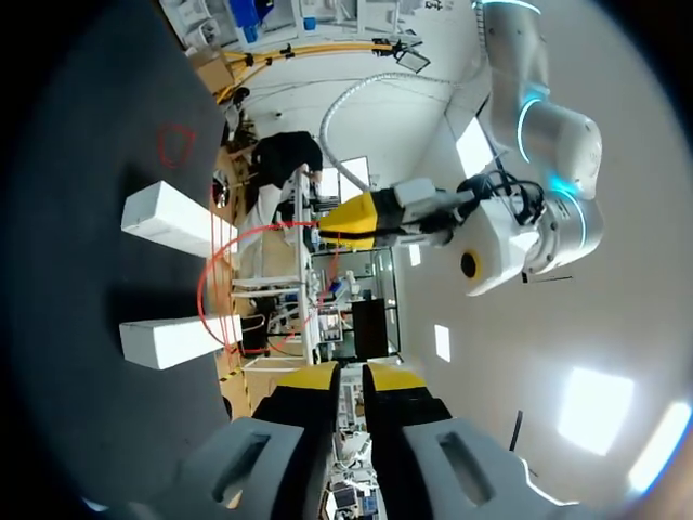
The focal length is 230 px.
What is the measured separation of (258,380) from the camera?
221.0cm

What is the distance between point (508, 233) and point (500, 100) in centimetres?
21.3

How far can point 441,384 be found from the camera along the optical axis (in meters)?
3.51

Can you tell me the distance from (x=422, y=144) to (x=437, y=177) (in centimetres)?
68.0

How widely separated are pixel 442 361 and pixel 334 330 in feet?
7.87

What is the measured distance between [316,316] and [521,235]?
214.6cm

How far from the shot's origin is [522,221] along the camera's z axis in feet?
0.49

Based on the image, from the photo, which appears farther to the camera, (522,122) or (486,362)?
(486,362)

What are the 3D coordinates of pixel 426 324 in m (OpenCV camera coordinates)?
(1.497, 1.208, 4.359)

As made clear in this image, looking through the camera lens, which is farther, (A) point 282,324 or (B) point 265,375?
(A) point 282,324

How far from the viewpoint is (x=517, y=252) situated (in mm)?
154

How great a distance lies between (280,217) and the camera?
3136mm

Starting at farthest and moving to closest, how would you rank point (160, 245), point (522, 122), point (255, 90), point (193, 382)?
point (255, 90) → point (193, 382) → point (160, 245) → point (522, 122)

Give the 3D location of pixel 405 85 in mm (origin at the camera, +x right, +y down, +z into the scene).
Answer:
(629, -2122, 2027)

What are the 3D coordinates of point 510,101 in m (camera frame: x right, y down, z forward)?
(0.201, -0.208, 0.180)

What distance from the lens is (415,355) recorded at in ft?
16.42

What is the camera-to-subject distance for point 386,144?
3.35 m

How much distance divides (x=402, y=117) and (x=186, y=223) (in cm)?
324.3

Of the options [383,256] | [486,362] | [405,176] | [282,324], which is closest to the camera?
[486,362]

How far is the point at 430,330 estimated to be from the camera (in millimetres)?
4104

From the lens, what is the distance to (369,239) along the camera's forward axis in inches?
7.94

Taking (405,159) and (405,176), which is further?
(405,176)

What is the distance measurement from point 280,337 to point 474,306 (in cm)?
285.4
